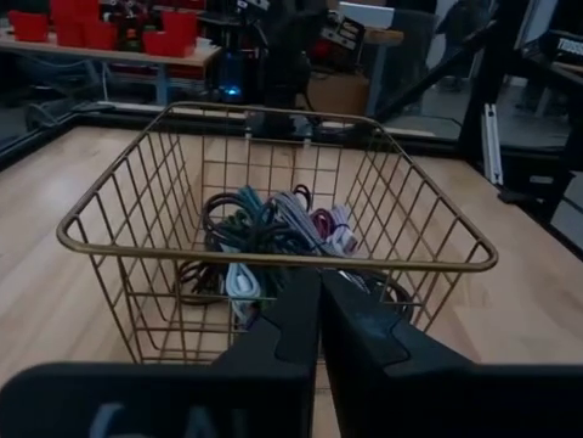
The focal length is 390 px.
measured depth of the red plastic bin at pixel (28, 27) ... 2055 mm
